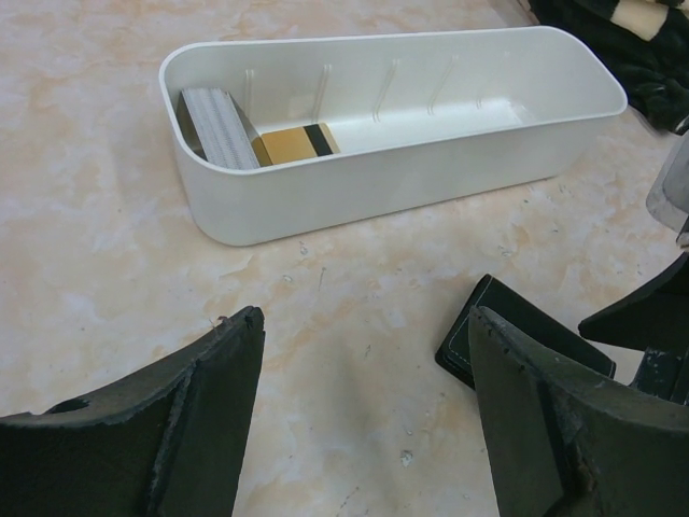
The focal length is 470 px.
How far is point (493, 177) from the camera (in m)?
0.359
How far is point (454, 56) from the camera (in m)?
0.366
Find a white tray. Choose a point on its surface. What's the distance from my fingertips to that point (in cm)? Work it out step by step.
Where the fingertips would meet: at (365, 319), depth ≈ 14.9 cm
White tray: at (466, 112), depth ≈ 42.7 cm
Ahead = object depth - fingertip depth = 42.7 - 14.9 = 27.8 cm
Right of the fingertips ≈ 9.3 cm
Down from the fingertips ≈ -15.4 cm
Total distance = √(ahead² + right² + down²) = √(27.8² + 9.3² + (-15.4)²) = 33.1 cm
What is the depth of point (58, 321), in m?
0.253
